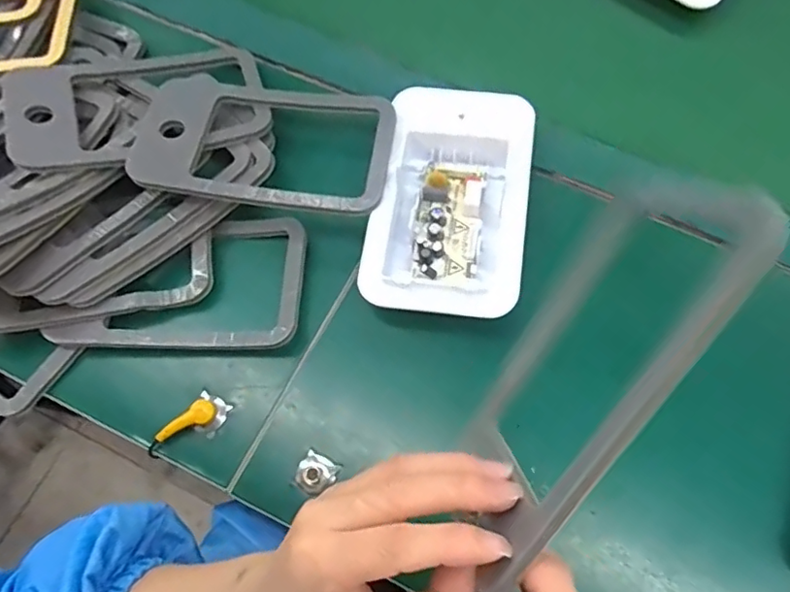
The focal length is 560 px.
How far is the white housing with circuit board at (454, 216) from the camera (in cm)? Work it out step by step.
Edge pixels: (459, 90), (435, 314)
True size ≈ 15.5 cm
Size in the image = √((459 − 435)² + (314 − 90)²) = 225 px
Distance = focal length × true size / size in the image = 560 × 15.5 / 225 = 38.6 cm
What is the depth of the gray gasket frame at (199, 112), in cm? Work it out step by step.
Edge pixels: (137, 127), (388, 160)
True size ≈ 17.5 cm
Size in the image = √((388 − 137)² + (160 − 127)²) = 253 px
Distance = focal length × true size / size in the image = 560 × 17.5 / 253 = 38.7 cm
